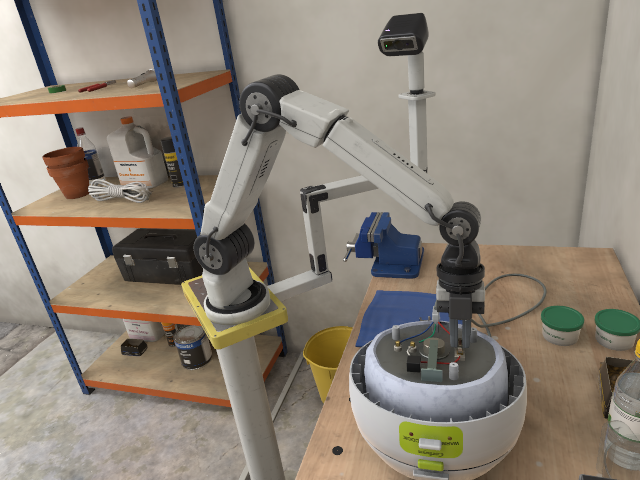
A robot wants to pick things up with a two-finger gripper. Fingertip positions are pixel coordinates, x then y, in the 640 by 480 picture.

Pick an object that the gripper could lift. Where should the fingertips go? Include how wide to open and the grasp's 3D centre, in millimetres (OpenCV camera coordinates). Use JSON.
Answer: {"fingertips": [[537, 325], [585, 333]], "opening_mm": 90, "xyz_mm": [500, 186, 1016]}

